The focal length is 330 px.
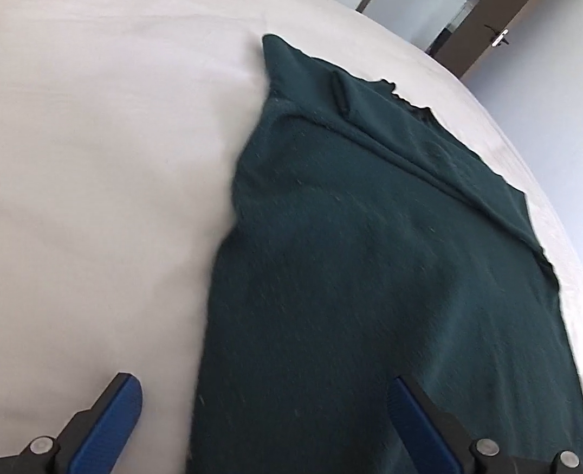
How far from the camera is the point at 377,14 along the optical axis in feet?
8.600

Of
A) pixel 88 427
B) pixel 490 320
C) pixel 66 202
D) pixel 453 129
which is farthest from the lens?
pixel 453 129

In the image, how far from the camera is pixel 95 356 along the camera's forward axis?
0.330 feet

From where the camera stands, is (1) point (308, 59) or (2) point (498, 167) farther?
(2) point (498, 167)

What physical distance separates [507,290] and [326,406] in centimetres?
25.0

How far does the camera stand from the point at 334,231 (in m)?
0.185

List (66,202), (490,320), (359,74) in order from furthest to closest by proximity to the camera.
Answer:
(359,74) → (490,320) → (66,202)

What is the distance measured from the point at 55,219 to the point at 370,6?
336.1 centimetres

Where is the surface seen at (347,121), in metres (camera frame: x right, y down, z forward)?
(0.052, -0.108, 0.295)

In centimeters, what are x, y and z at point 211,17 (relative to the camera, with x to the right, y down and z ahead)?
(-10.0, -30.6, 37.5)

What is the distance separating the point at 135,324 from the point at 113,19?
356 millimetres

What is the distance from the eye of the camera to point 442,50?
2.243 metres

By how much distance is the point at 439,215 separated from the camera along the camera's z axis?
10.91 inches

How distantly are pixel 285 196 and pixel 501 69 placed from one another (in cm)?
251.4

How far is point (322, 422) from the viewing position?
11.5 cm

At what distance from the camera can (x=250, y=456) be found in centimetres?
9.6

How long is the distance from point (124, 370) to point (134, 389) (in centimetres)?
1.3

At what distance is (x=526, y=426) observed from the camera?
17.9 cm

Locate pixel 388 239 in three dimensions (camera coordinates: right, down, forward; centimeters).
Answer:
(6.3, 0.1, 20.9)

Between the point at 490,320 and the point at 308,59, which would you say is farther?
the point at 308,59

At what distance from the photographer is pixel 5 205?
0.369ft

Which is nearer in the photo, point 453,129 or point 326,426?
point 326,426

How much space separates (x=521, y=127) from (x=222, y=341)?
2.229 m
